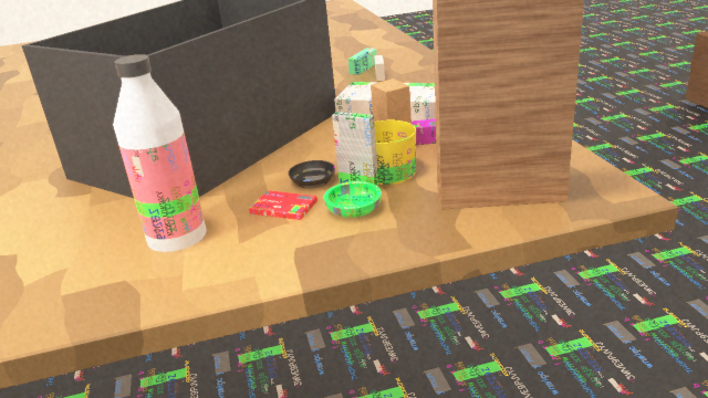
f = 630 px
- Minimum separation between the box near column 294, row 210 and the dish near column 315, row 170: 20 mm
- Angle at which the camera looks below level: 28°
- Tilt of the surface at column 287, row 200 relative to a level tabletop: 0°
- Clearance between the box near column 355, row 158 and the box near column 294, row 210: 40 mm
